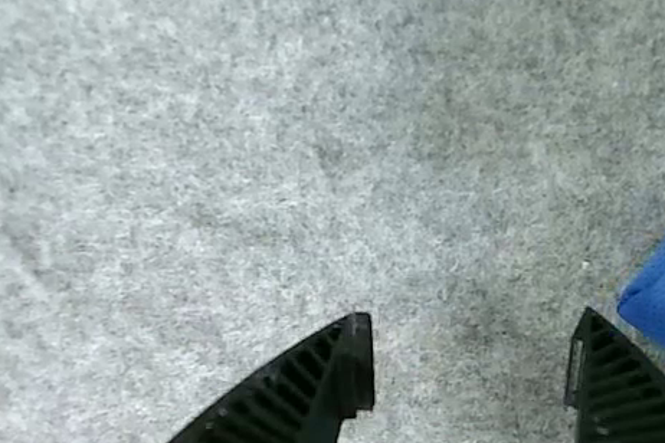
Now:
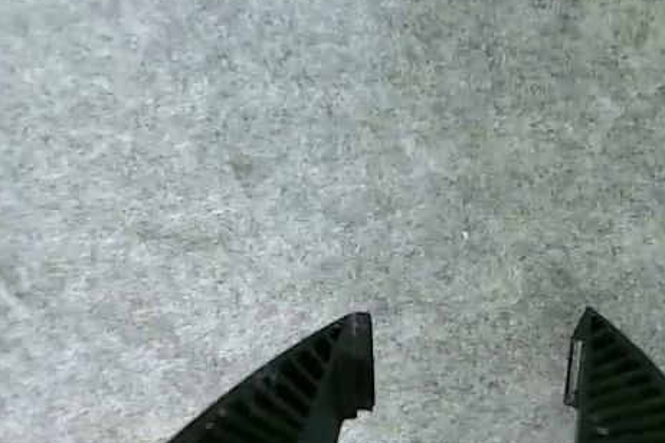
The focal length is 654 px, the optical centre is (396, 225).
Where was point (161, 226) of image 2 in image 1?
[221, 212]
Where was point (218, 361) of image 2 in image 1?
hidden
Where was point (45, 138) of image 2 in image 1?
[87, 87]
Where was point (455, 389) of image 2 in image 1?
[540, 435]
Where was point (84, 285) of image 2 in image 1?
[118, 270]
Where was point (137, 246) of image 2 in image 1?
[188, 232]
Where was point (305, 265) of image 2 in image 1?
[389, 278]
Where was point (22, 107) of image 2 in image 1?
[62, 44]
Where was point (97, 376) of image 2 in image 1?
[122, 375]
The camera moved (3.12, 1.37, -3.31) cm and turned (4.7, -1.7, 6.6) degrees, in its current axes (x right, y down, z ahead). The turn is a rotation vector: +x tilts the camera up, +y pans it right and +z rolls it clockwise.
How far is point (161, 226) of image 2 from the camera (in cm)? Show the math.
Same point in image 1: (221, 212)
Lens distortion: small
Without the rotation = (221, 212) rotated by (-4.7, 1.7, -6.6) degrees = (244, 285)
Parallax in x = 244 - 161 = 83 px
Pixels from centre = 244 - 396 = -152 px
Depth = (focal length · move right - pixels from centre · move ahead) / parallax = (654 · 3.12 - (-152) · (-3.31)) / 83 = (2040.48 - 503.12) / 83 = 1537.36 / 83 = 18.5 cm
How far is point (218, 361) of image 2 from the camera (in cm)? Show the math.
Same point in image 1: hidden, so can't triangulate
Depth by eye ≈ 19.6 cm
